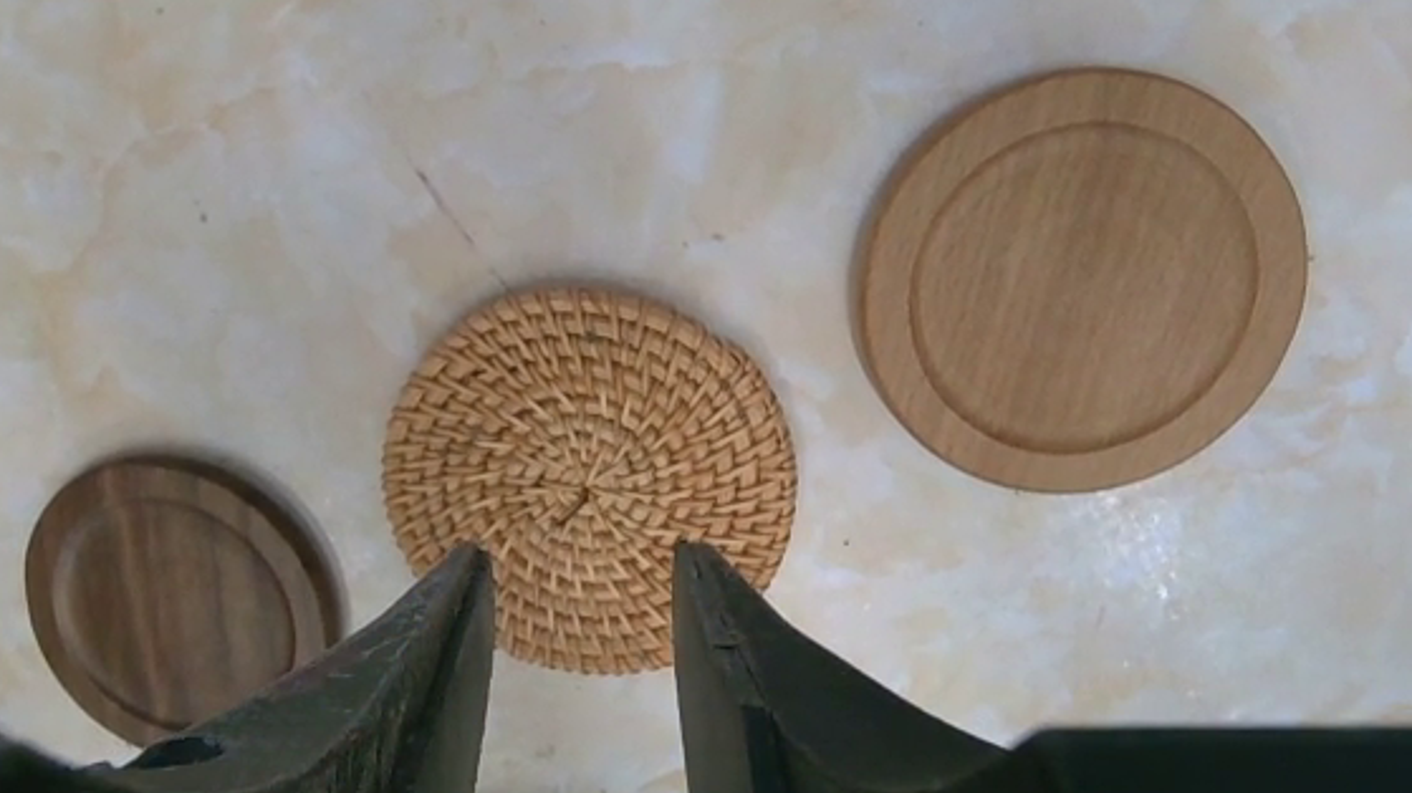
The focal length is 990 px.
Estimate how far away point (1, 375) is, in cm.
25.9
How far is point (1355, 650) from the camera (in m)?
0.23
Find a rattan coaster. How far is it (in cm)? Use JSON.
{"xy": [577, 433], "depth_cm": 23.4}
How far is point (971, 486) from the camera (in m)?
0.23
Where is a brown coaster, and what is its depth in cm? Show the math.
Position in the image: (1082, 268)
Edges: (960, 119), (1204, 444)
Span in the image = sqrt((1204 - 960)**2 + (444 - 119)**2) = 406 px
Real span ~ 8.8 cm
Distance = focal length * real span / span in the image = 990 * 8.8 / 406 = 21.5 cm
